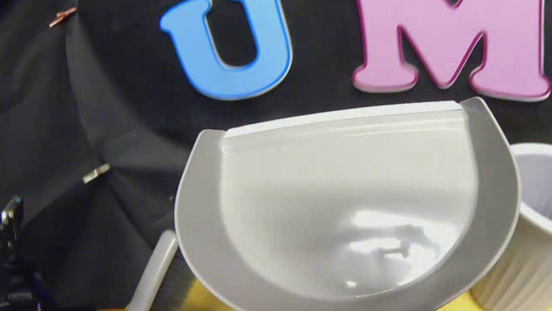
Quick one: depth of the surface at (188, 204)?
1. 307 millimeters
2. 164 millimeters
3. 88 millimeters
2
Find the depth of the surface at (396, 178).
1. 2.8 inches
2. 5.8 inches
2
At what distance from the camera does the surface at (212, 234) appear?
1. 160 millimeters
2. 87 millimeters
1
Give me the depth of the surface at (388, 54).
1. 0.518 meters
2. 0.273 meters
2
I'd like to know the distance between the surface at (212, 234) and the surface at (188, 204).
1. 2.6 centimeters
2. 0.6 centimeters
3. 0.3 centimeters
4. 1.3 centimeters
1
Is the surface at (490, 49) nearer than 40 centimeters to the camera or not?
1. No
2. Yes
2
